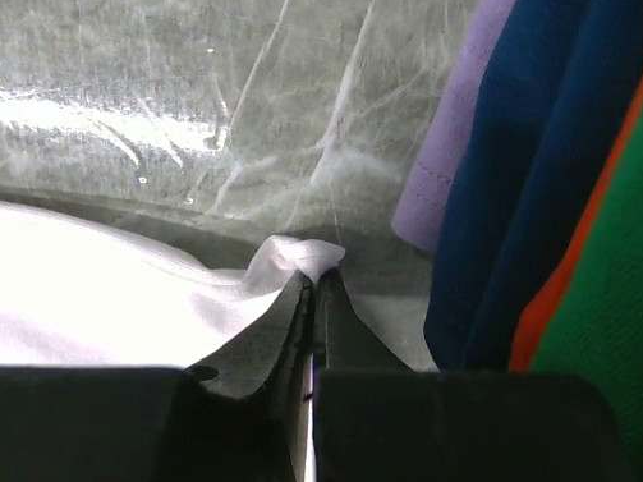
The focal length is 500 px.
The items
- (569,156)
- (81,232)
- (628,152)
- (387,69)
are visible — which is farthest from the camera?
(81,232)

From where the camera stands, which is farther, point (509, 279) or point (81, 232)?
point (81, 232)

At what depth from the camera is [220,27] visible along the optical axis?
0.375 feet

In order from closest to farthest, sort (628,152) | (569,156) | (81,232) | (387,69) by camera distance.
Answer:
(628,152) → (569,156) → (387,69) → (81,232)

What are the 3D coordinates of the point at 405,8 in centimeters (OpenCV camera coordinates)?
(1.9, -5.2, 10.8)

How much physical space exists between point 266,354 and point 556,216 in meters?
0.054

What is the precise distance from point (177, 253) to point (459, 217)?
85mm

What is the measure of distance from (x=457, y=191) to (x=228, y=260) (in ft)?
0.248

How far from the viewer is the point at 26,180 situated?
5.59 inches

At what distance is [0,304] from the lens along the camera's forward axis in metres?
0.166

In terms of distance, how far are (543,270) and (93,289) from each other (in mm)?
131

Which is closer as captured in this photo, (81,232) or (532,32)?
(532,32)

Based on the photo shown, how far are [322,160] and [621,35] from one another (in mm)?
76

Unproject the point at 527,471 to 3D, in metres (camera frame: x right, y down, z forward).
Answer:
(0.012, 0.014, 0.030)

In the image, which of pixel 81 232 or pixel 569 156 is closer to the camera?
pixel 569 156

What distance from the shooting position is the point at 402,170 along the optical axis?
13.0cm

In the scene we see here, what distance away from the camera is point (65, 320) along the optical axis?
167mm

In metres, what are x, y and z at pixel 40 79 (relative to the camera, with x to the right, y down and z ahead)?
(-0.071, -0.040, 0.125)

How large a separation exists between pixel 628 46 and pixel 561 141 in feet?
0.054

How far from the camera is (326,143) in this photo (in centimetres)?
12.8

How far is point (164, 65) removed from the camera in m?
0.120

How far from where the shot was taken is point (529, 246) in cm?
8.9

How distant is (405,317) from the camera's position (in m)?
0.157
